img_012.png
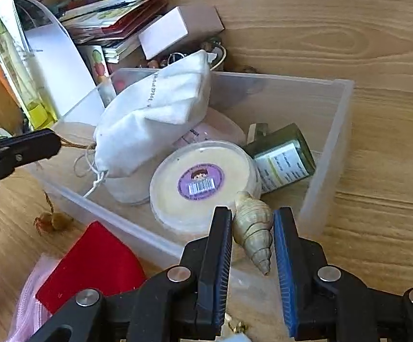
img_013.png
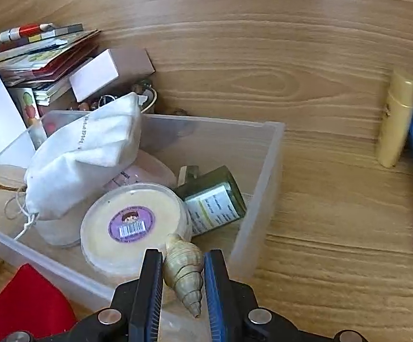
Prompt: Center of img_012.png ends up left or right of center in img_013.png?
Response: left

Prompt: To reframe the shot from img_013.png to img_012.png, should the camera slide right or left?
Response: left

